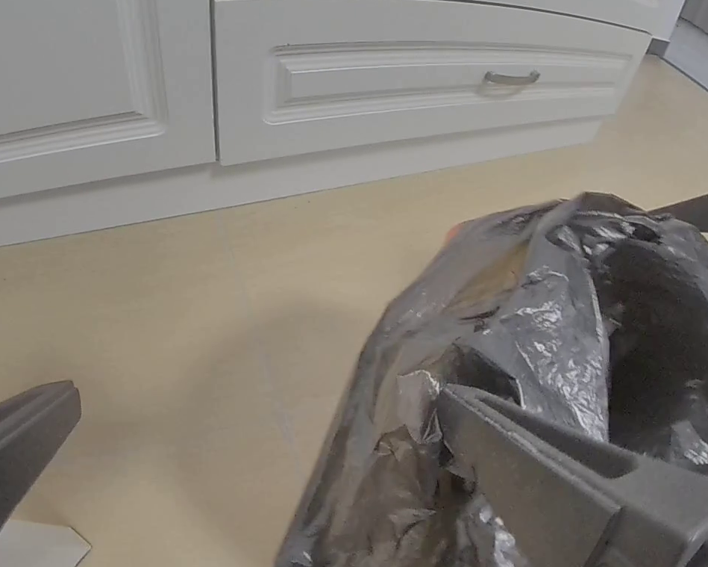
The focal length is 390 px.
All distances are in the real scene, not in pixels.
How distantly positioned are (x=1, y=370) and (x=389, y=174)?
535mm

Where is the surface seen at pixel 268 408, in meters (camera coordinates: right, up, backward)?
(-0.072, -0.113, -0.341)

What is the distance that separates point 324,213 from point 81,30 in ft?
1.141

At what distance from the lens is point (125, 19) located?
0.719 feet

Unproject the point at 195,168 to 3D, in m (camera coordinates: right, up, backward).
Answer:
(-0.171, 0.123, -0.381)

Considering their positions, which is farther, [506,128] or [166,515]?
[506,128]

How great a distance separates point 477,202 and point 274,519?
1.565 feet

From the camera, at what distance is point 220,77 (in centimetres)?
30.3

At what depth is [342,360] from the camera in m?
0.385

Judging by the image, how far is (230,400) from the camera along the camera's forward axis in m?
0.336

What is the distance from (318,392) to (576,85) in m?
0.625

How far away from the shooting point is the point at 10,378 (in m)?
0.277

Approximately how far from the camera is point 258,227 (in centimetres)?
45.4

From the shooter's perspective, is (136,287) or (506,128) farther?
(506,128)

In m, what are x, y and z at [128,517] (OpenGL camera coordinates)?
(-0.164, -0.197, -0.257)

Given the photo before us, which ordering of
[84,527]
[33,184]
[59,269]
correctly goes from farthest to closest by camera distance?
[59,269] → [33,184] → [84,527]

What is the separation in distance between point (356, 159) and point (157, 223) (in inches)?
10.49

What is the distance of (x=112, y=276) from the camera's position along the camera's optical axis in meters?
0.367

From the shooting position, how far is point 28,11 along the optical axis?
0.172 m

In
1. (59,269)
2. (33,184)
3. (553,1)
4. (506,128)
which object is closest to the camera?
(33,184)

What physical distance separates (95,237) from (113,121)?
0.163m

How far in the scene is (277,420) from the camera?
1.107 feet

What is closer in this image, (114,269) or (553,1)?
(114,269)
